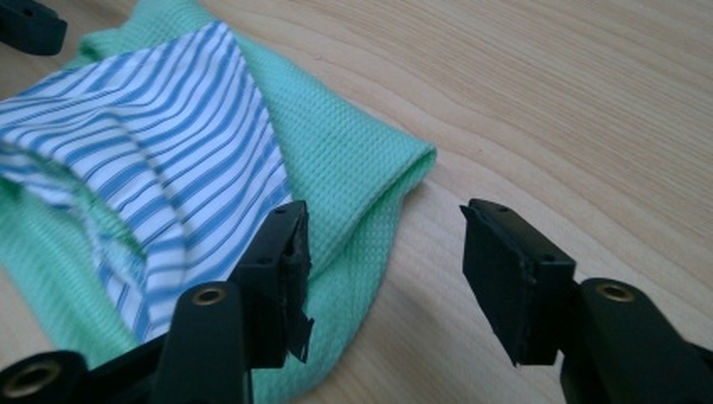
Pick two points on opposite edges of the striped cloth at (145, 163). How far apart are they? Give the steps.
Actual span ≈ 8.5 cm
Opposite edges: (79, 220), (249, 77)
Span in pixels = √((249 - 79)² + (220 - 77)²) = 222 px
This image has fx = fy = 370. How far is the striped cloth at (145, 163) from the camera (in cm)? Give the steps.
Distance from the camera = focal length × actual span / span in pixels = 370 × 8.5 / 222 = 14.2 cm
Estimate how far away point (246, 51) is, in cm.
16.6
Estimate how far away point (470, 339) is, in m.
0.125
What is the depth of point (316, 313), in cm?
12.5
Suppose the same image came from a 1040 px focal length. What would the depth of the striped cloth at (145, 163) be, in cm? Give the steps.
Distance from the camera = focal length × actual span / span in pixels = 1040 × 8.5 / 222 = 39.8 cm
